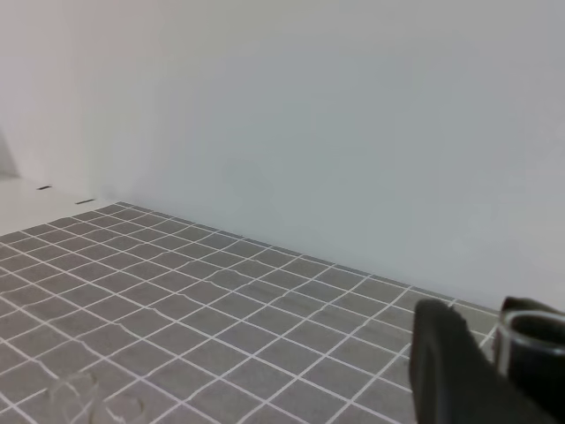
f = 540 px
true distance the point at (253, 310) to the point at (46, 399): 0.199 metres
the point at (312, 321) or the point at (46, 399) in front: the point at (46, 399)
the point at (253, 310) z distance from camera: 0.521 metres
